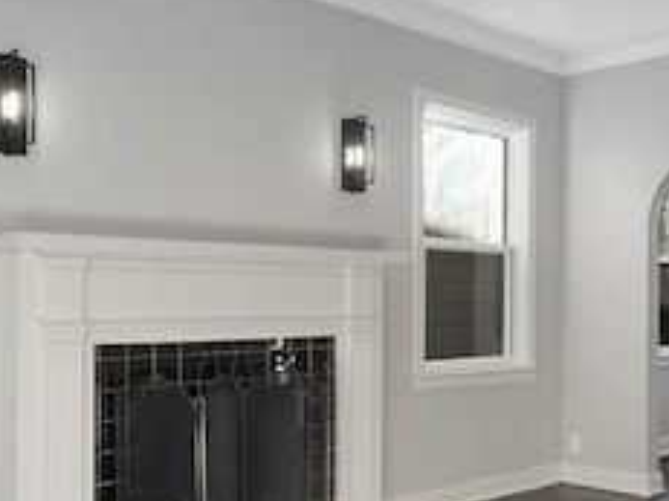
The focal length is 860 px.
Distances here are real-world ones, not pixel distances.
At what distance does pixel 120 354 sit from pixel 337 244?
132cm

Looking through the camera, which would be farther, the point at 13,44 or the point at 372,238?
the point at 372,238

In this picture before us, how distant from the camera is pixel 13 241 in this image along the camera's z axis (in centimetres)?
311

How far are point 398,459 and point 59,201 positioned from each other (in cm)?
219

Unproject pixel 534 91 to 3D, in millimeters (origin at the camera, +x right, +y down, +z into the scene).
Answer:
(1267, -990, 5444)

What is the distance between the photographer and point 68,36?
349 centimetres

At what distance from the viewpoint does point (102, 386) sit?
3.33 meters

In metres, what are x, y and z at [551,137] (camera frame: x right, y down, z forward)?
(1.41, -0.72, 5.55)

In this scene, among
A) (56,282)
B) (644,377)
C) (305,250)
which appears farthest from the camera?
(644,377)

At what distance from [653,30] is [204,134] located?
2761 mm

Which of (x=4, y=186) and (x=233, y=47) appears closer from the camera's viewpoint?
(x=4, y=186)

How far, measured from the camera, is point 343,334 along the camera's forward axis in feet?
13.1

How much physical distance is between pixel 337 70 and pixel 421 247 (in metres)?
1.04

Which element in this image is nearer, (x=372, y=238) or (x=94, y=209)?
(x=94, y=209)

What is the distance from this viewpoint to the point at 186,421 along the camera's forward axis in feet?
11.3

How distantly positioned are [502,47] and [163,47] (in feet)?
7.46

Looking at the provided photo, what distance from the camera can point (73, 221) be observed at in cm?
345

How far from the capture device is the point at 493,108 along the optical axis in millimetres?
5152

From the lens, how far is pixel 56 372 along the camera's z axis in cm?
314

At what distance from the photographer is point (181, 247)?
134 inches

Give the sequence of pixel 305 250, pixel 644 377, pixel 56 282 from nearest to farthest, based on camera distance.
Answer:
pixel 56 282 → pixel 305 250 → pixel 644 377

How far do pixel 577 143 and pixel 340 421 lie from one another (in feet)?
8.71

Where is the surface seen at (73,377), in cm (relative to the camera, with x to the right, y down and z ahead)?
(-94, 47, 318)
